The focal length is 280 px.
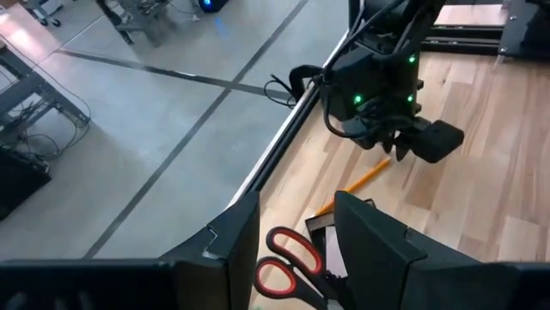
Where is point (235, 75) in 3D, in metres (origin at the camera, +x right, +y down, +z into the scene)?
(-0.354, -0.710, 2.414)

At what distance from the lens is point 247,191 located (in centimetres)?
52.5

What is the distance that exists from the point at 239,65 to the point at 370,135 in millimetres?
2310

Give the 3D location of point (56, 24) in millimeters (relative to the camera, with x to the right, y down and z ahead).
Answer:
(-3751, -2256, 4685)

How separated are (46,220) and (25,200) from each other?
1.451 ft

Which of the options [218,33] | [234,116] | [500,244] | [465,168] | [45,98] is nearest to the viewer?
[500,244]

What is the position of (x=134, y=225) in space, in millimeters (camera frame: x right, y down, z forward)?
(-898, 428, 1747)

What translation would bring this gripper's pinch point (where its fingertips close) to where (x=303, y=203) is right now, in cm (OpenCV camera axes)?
(3.8, 6.3, 38.3)

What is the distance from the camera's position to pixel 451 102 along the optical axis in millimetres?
524

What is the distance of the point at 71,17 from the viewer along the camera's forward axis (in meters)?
4.757

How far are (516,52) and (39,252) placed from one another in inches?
101.59

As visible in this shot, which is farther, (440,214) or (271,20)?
(271,20)

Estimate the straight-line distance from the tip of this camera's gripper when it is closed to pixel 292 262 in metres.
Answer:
0.216

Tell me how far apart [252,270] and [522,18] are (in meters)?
0.758

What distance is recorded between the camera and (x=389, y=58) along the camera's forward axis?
0.295 metres

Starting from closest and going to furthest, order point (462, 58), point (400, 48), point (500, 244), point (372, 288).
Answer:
point (372, 288) → point (400, 48) → point (500, 244) → point (462, 58)

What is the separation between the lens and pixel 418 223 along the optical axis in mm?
416

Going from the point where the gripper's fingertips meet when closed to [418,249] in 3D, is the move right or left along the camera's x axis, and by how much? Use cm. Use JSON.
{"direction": "right", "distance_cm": 2.2}

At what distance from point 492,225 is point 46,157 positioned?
312.8 cm

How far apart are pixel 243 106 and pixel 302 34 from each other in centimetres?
93.2

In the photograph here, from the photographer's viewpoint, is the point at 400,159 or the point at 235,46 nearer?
the point at 400,159

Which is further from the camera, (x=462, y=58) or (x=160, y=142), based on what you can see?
(x=160, y=142)

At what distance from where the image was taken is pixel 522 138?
0.444 meters

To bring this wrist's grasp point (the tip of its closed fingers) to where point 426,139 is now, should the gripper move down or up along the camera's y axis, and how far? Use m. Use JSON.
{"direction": "up", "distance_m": 0.043}

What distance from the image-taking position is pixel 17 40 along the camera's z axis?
4.819m

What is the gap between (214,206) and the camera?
1.658 meters

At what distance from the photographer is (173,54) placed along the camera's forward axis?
9.889ft
